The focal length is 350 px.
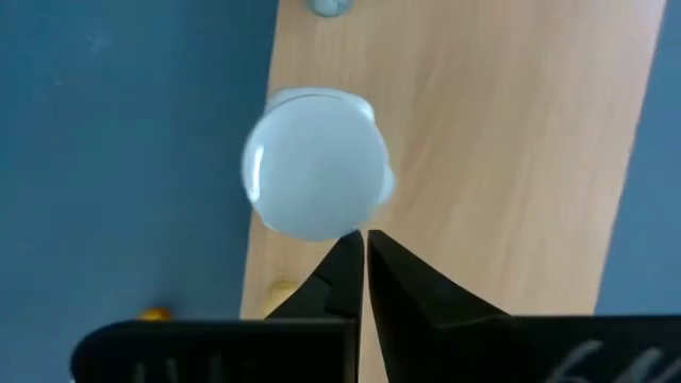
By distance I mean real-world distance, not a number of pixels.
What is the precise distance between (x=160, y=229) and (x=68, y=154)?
6.9 centimetres

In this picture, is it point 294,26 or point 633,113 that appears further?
point 633,113

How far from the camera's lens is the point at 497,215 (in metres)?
0.189

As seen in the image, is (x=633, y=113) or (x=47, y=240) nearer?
(x=633, y=113)

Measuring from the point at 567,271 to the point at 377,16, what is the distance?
0.573ft

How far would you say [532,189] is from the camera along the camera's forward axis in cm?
18.8

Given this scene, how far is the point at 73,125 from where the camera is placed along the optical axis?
0.677 feet

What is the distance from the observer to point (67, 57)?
202mm

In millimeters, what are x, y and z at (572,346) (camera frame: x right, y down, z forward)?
(24, 16, 35)

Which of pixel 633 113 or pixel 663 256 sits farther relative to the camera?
pixel 663 256

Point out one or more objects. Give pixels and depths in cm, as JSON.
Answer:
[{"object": "large white-capped bottle", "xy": [314, 163], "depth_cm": 9.2}, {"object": "shelf", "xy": [500, 139], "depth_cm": 18.4}]

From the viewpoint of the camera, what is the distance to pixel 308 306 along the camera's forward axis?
6.2 centimetres

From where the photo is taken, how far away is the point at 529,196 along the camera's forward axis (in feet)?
0.619

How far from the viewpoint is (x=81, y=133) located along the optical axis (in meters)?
0.207

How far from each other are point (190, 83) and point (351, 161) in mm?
159

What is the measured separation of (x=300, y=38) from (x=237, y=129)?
7.3 centimetres

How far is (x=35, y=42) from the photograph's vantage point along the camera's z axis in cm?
19.9

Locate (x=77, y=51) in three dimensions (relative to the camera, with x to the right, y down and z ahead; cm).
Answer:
(-15.3, -8.1, 20.2)
